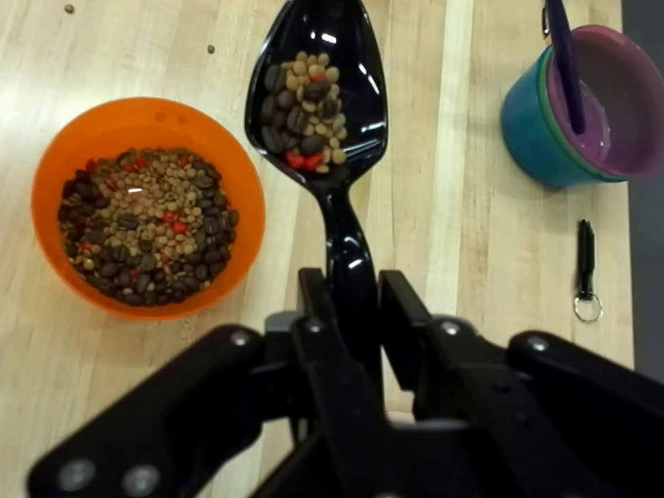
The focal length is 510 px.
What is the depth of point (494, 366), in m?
0.104
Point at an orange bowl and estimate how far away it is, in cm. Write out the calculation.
Position in the image: (138, 123)
Edge pixels: (66, 126), (230, 291)
Span in pixels = √((230 - 66)² + (291 - 126)²) = 233 px
Physical span ≈ 11.9 cm
Distance from the camera = focal length × physical span / span in pixels = 510 × 11.9 / 233 = 26.0 cm
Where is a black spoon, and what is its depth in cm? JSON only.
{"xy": [319, 26], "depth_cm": 16.8}
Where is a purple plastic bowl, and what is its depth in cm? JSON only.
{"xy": [624, 144], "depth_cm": 41.5}
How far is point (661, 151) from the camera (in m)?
0.388
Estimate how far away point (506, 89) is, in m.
0.430
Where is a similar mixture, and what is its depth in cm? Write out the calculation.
Position in the image: (304, 132)
Edge pixels: (304, 52), (304, 170)
Span in pixels = 170 - 52 = 118 px
Physical span ≈ 3.9 cm
Distance from the camera = focal length × physical span / span in pixels = 510 × 3.9 / 118 = 16.9 cm
